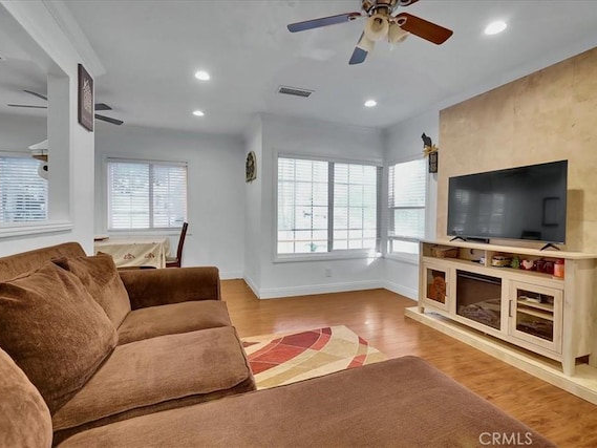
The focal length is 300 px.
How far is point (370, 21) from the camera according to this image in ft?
5.58

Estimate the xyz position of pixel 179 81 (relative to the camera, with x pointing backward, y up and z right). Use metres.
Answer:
(-3.17, 1.48, -1.22)

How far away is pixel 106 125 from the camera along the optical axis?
4.76m

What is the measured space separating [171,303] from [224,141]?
12.3 ft

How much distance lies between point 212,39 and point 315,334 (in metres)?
2.70

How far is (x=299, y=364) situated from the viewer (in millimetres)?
2342

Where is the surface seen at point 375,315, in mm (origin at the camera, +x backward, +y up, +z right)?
(-3467, -1063, 898)

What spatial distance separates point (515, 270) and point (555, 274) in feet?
1.06

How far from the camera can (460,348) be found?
8.49 ft

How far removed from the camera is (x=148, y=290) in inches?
89.2

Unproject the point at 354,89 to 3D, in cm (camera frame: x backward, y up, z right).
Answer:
(-327, 147, 61)

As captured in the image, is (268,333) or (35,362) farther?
(268,333)

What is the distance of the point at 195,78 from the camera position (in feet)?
10.1

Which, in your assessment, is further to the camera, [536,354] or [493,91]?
[493,91]

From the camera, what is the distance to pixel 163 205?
519 cm

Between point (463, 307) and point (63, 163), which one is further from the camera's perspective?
point (463, 307)

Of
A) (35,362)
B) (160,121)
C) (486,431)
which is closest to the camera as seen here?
(486,431)

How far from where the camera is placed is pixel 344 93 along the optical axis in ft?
11.1

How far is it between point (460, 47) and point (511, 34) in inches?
13.8

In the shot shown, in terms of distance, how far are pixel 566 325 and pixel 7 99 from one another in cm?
619

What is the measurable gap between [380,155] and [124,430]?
4.58m

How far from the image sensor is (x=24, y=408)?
76cm

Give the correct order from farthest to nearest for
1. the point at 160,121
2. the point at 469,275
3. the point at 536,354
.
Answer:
the point at 160,121, the point at 469,275, the point at 536,354
